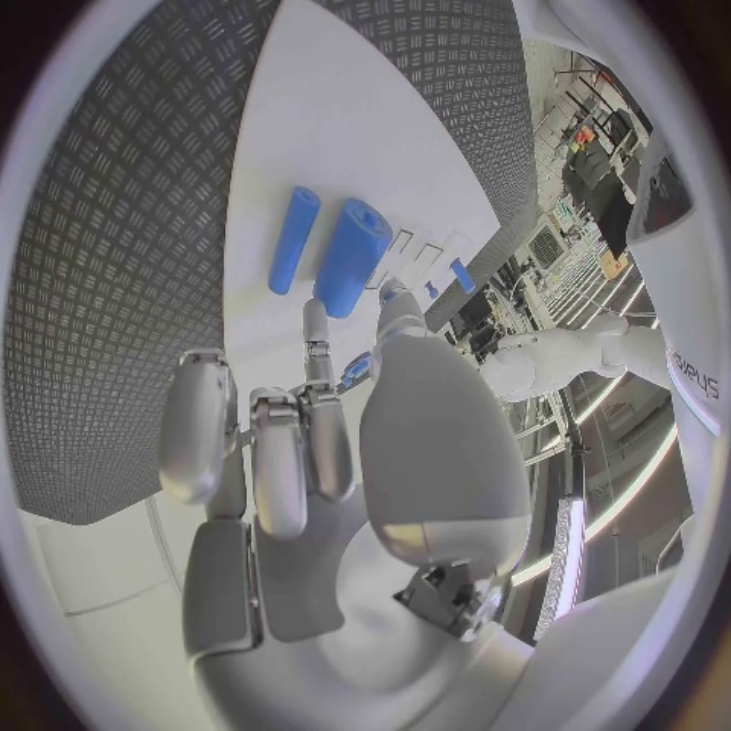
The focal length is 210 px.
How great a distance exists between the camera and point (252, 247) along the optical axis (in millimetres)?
95

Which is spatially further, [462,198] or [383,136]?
[462,198]

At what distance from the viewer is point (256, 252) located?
99mm

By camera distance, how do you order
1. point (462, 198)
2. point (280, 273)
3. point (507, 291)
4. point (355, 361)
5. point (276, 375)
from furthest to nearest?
point (507, 291)
point (355, 361)
point (276, 375)
point (462, 198)
point (280, 273)

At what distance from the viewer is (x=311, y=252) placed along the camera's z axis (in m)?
0.124

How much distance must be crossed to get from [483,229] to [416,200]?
0.194m

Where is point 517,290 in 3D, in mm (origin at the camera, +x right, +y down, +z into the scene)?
(612, -229, 630)

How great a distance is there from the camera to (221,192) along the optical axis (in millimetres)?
67

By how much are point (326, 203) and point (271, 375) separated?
16.9cm

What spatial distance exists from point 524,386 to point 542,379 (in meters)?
0.042

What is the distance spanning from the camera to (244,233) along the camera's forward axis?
8.7 centimetres

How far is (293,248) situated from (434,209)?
0.136 metres

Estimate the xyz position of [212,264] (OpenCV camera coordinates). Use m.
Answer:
(-0.079, -0.043, 0.090)

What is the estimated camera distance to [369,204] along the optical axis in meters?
0.110

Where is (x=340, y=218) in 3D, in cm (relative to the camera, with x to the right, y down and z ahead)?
(-1.0, -6.6, 10.6)

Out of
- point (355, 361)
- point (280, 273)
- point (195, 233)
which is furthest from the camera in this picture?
point (355, 361)

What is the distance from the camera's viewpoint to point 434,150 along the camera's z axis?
10.4 centimetres

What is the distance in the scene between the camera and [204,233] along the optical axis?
7.6cm

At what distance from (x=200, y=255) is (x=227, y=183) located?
0.034 m

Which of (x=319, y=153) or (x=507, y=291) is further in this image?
(x=507, y=291)

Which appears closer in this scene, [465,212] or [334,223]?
[334,223]

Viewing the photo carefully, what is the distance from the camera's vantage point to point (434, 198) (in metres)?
0.146

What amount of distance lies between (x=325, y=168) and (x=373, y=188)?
0.038 m
